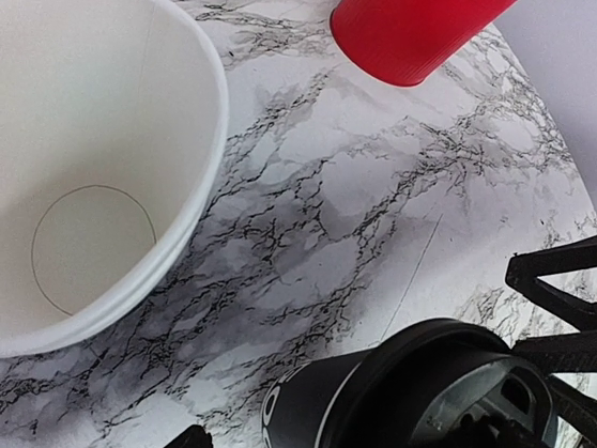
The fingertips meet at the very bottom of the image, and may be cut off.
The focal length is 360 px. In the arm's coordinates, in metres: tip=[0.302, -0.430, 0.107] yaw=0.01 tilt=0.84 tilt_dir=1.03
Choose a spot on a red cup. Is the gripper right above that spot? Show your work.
Red cup: at (398, 37)
Where the gripper would land: (352, 447)
Gap right in the picture ≈ 0.073 m
Gap up in the picture ≈ 0.246 m
Picture right, in the arm's axes = (cos(yaw), sin(yaw)) = (cos(0.01), sin(0.01)) = (1.000, 0.010)
Picture up, in the arm's axes = (-sin(yaw), cos(yaw)) = (-0.010, 1.000)
Move = gap right × picture right + gap up × picture up = 0.073 × (1.000, 0.010) + 0.246 × (-0.010, 1.000) = (0.071, 0.247) m
Goal = tip + move = (0.302, -0.430) + (0.071, 0.247) = (0.373, -0.183) m
Length of the move = √(0.071² + 0.247²) = 0.257 m
Lined up (within 0.02 m)? 0.257 ≥ 0.02, so no
